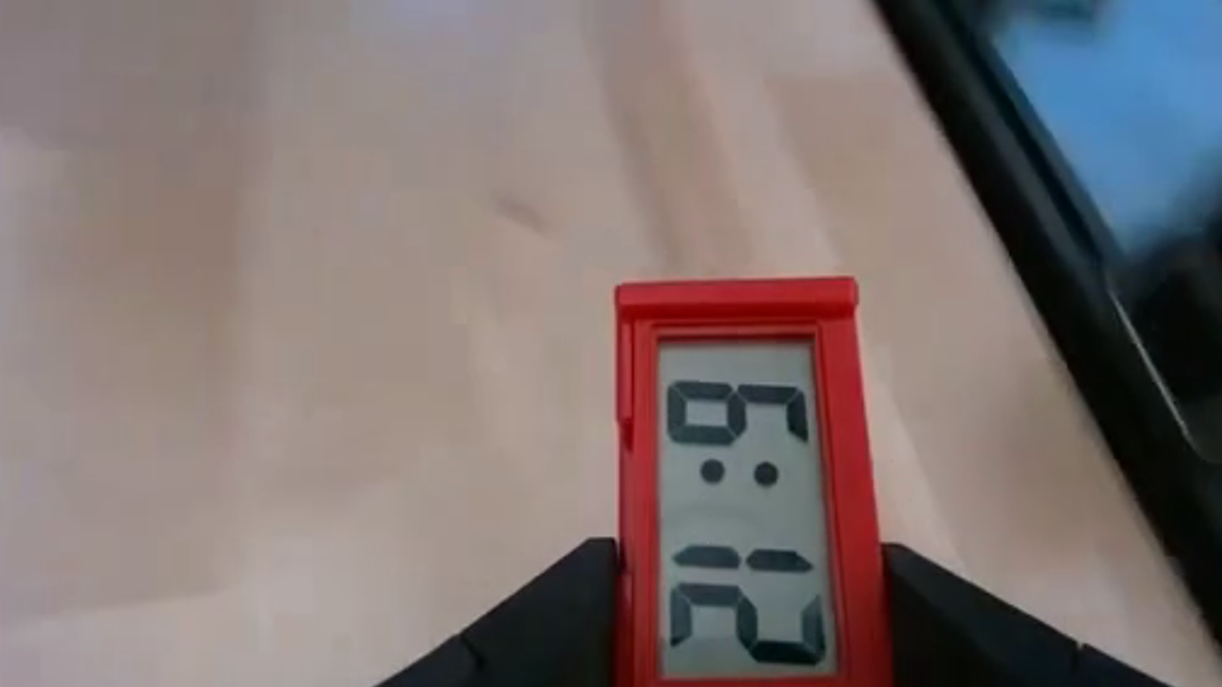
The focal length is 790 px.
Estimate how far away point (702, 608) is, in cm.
10.2
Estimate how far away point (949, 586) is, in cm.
8.9
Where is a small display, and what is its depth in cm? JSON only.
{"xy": [734, 543], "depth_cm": 10.5}
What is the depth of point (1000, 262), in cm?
20.0
